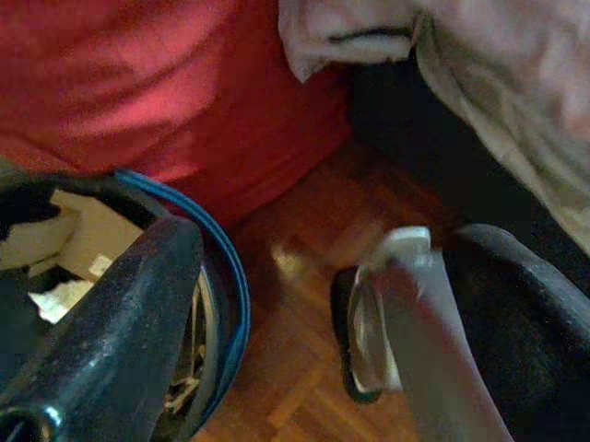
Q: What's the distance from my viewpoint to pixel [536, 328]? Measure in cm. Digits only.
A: 6.6
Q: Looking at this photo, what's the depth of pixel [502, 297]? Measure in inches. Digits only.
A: 2.9
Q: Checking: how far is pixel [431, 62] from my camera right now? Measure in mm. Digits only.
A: 337
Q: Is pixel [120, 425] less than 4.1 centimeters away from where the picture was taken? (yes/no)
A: no
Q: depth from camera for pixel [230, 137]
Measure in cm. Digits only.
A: 40.0
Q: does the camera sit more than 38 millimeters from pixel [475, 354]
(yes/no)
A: yes
